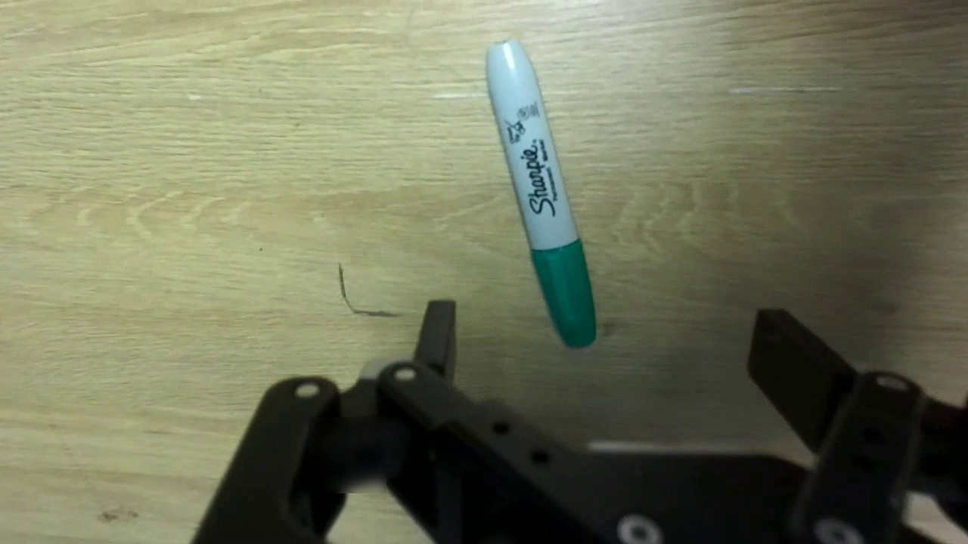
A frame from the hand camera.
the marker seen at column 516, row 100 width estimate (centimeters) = 2
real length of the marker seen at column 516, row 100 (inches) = 6
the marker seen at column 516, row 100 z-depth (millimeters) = 229
